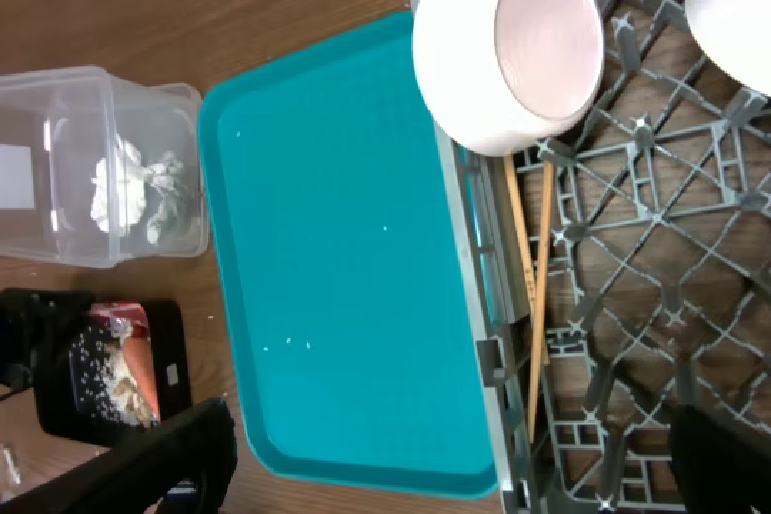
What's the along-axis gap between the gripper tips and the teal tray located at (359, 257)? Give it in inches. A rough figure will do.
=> 13
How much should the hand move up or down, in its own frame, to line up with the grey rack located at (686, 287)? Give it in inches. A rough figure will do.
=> 3 down
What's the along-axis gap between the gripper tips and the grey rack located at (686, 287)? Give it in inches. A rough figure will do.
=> 8
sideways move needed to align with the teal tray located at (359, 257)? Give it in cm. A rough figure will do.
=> 9 to the left
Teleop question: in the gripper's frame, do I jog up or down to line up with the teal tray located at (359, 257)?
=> down
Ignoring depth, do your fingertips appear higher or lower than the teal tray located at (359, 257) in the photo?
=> lower
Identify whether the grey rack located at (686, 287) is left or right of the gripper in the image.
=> right
